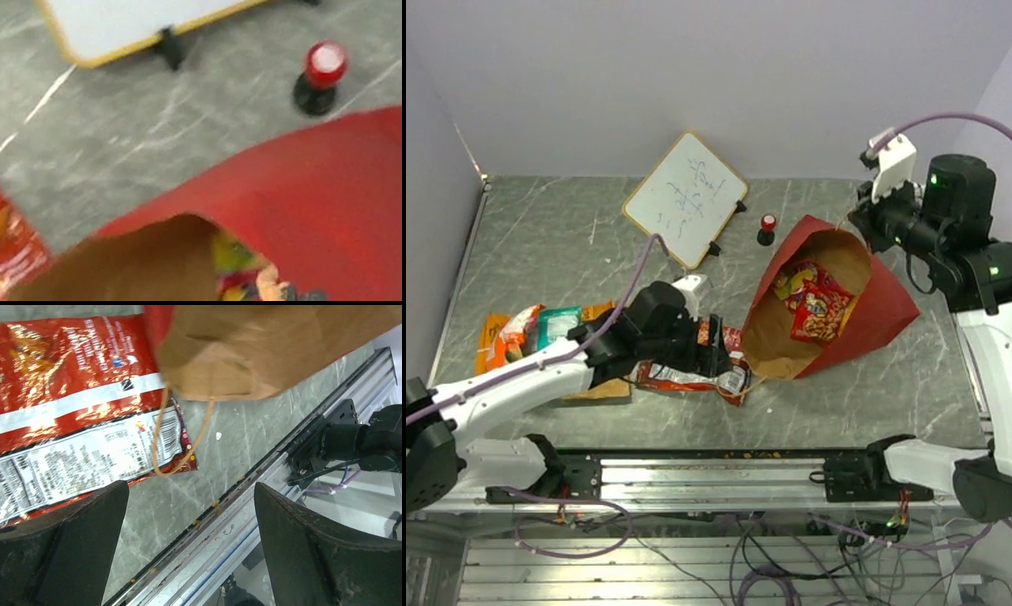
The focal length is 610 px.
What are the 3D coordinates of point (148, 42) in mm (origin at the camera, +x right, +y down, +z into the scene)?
(-43, -93, 568)

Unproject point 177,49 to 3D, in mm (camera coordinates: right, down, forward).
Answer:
(-18, -87, 561)

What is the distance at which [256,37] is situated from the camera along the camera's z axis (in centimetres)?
60.4

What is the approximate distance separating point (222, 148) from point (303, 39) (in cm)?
14.0

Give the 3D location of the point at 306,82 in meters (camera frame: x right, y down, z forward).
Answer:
(0.094, -0.060, 0.548)

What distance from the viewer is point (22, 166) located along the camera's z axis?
1.813 ft

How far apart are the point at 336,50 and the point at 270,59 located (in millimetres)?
94

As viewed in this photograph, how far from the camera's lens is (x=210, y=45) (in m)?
0.600

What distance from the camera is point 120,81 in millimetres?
584

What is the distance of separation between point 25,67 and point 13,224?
14.6cm

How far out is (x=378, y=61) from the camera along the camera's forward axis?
59.9cm

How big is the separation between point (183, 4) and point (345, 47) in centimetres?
16.0

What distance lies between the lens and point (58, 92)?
1.898ft

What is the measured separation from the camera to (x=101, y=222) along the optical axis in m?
0.535

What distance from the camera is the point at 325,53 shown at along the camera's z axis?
513mm

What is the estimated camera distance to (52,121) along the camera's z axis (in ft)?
1.864
